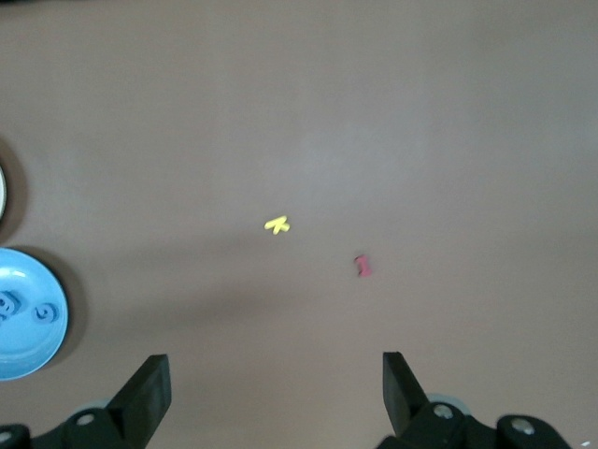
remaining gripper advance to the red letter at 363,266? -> 0.40 m
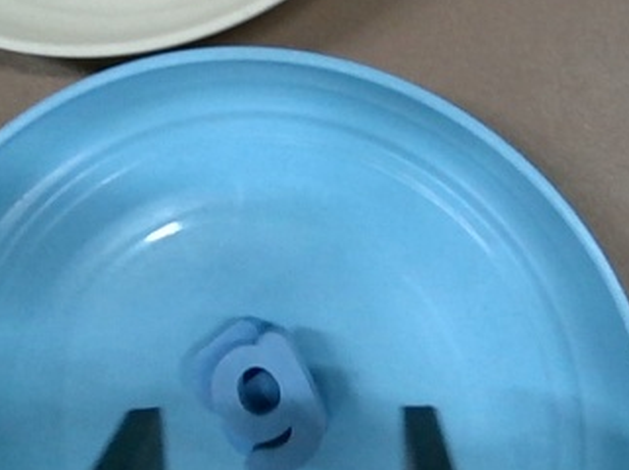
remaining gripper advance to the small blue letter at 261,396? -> 0.03 m
